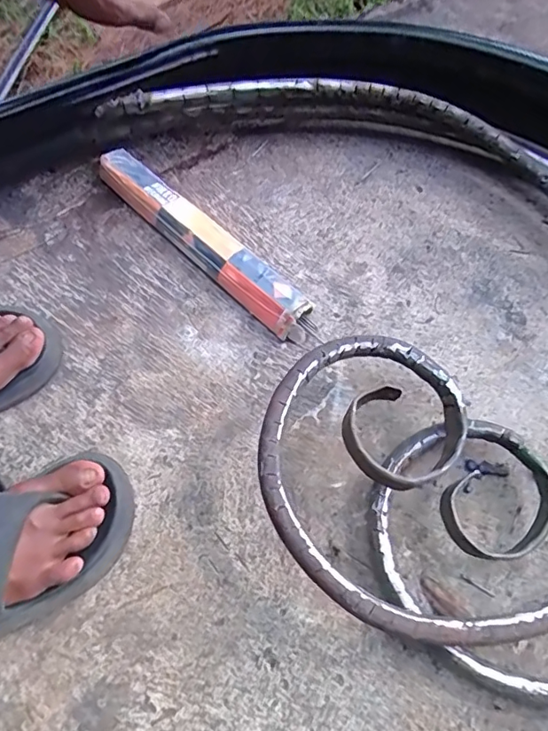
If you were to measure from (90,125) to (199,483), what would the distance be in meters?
0.422

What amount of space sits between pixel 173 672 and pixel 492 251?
0.540 metres

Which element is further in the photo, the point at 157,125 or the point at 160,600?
the point at 157,125

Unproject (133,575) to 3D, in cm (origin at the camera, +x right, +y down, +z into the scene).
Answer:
(-12.5, 18.7, 46.3)

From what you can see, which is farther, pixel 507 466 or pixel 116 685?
pixel 507 466

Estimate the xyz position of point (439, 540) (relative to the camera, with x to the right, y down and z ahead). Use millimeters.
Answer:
(152, 161, 479)

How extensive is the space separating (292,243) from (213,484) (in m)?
0.285

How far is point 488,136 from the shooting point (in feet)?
2.001

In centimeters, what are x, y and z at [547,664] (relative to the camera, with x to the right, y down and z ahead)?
(23.5, 25.7, 44.8)

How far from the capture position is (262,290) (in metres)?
0.544

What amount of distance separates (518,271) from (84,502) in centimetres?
52.0

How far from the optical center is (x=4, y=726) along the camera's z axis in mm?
420

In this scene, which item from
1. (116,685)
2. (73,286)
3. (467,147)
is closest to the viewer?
(116,685)

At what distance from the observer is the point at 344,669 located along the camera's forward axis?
0.440 metres

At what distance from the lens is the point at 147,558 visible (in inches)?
18.46

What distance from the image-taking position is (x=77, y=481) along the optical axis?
456 millimetres

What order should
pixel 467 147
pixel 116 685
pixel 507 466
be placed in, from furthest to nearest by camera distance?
pixel 467 147, pixel 507 466, pixel 116 685

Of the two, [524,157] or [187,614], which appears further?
[524,157]

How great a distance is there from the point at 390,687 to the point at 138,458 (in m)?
0.298

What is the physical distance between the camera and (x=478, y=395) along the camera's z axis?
1.756ft

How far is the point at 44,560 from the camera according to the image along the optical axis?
0.431 metres

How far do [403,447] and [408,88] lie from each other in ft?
1.378

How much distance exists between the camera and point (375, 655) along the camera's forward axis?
0.443 meters
